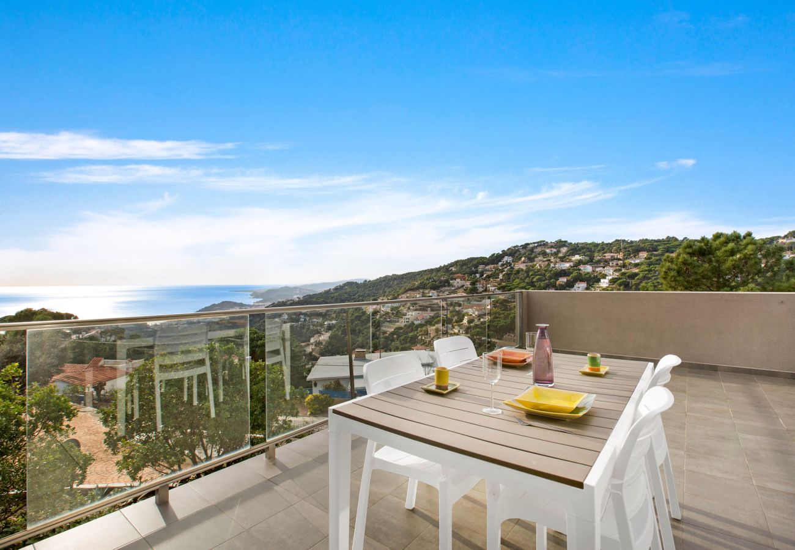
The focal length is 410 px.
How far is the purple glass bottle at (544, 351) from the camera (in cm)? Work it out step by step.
Edge pixels: (543, 324), (543, 386)
Physical span ≈ 27.2 cm
Span in the image = 386 - 324 = 62 px
Distance from the camera = focal length * physical span / span in the image = 410 * 27.2 / 62 = 179.9 cm
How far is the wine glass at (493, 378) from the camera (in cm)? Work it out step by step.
Edge pixels: (491, 351), (491, 414)
Physical span ≈ 22.8 cm
Span in the image = 414 - 351 = 63 px
Distance from the camera = focal length * physical span / span in the image = 410 * 22.8 / 63 = 148.4 cm
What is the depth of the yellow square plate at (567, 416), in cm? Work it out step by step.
Edge pixels: (503, 403), (594, 397)
Physical span ≈ 30.2 cm
Span in the image = sqrt((594 - 503)^2 + (403 - 397)^2) = 91 px
Distance from the camera = focal length * physical span / span in the image = 410 * 30.2 / 91 = 136.1 cm
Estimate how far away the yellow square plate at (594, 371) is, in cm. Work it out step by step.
Edge pixels: (579, 370), (608, 370)
Physical span ≈ 14.5 cm
Span in the image = 608 - 579 = 29 px
Distance from the camera = focal length * physical span / span in the image = 410 * 14.5 / 29 = 205.0 cm
